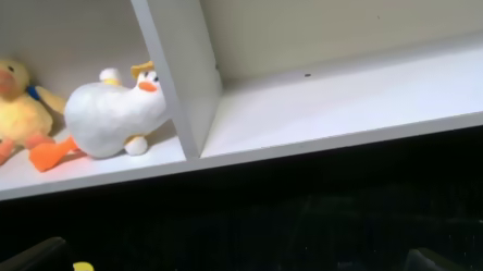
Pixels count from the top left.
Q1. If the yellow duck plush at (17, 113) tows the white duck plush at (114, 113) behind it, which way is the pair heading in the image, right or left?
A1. Left

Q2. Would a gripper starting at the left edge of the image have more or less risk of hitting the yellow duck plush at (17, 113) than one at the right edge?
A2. More

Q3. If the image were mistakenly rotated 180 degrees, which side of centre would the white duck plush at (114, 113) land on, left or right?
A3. Right

